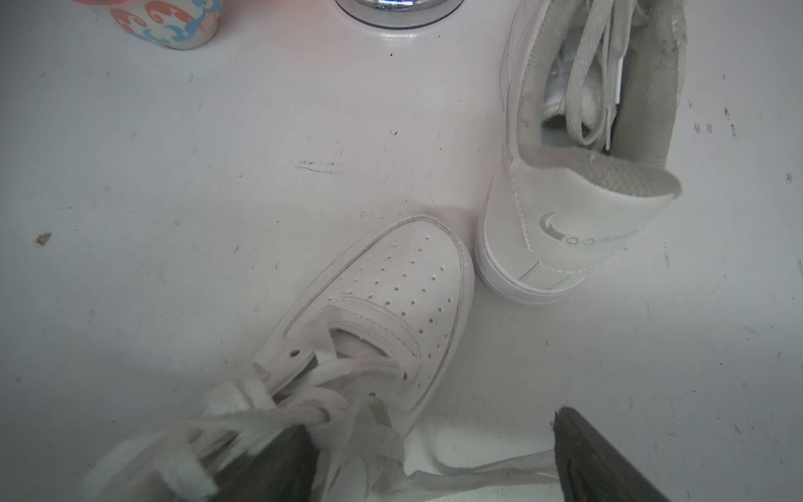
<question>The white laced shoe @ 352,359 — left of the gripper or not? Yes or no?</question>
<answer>yes</answer>
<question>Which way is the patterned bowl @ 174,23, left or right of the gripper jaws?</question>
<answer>left</answer>
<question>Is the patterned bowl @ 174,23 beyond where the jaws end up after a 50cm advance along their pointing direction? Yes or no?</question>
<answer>no</answer>
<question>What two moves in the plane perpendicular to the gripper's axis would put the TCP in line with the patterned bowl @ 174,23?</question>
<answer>left by 214mm, up by 150mm</answer>
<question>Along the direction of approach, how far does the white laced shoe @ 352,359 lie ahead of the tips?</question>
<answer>25mm</answer>
